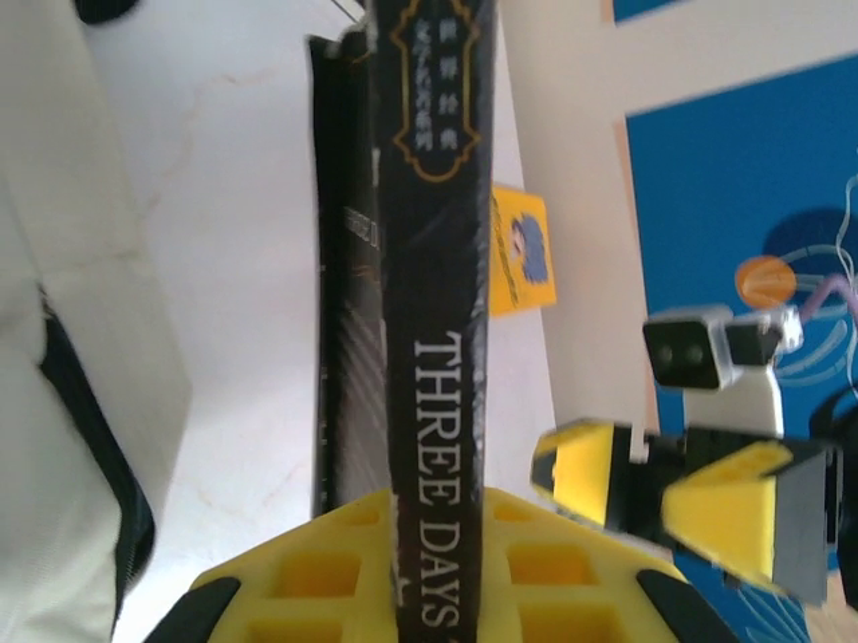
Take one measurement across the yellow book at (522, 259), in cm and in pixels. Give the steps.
True span: about 14.5 cm
Edges: (522, 193), (522, 308)
Apparent span = 308 - 193 = 115 px
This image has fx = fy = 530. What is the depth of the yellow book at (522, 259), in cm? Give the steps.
Depth = focal length * true span / apparent span = 530 * 14.5 / 115 = 66.8 cm
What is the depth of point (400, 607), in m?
0.055
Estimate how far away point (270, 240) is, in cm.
33.2
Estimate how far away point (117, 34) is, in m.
0.260
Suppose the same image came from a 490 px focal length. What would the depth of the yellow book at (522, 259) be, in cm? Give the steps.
Depth = focal length * true span / apparent span = 490 * 14.5 / 115 = 61.8 cm
